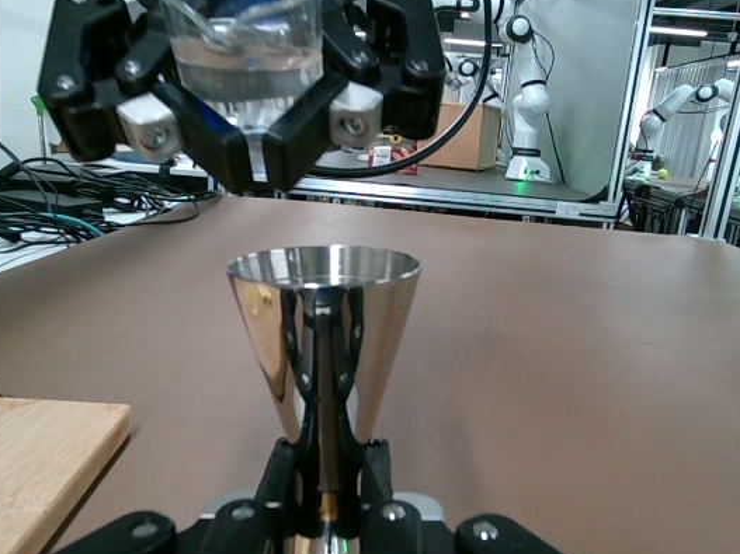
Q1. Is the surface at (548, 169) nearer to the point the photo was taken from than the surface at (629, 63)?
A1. No

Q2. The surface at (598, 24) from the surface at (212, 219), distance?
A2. My estimate is 74.4 inches.

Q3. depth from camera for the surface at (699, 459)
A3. The surface at (699, 459) sits about 14.1 inches away.

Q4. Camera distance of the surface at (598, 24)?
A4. The camera is 85.0 inches from the surface at (598, 24).

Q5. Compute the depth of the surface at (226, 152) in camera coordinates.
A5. Estimated at 7.4 inches.

